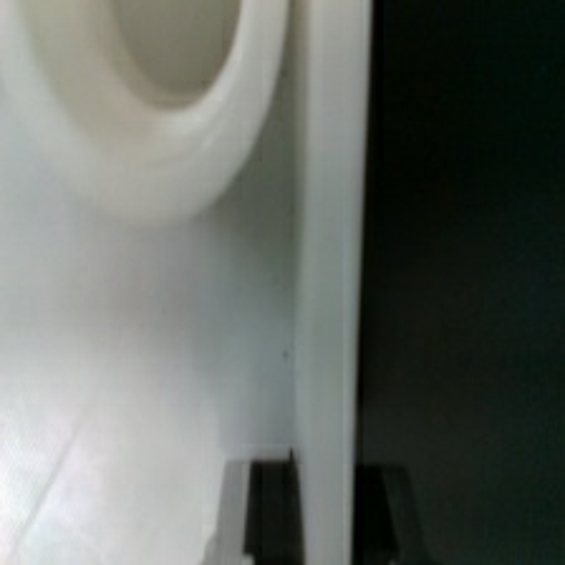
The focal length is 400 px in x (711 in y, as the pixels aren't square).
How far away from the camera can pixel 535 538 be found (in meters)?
0.11
